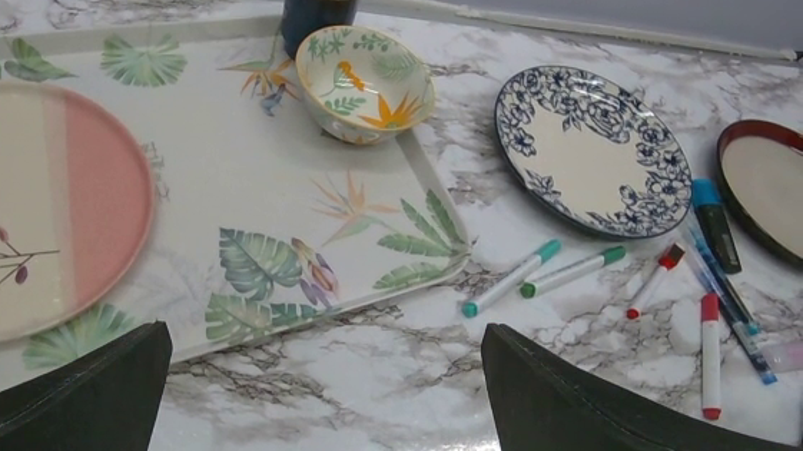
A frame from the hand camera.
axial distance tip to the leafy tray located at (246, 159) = 11.1 in
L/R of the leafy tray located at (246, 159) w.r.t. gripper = left
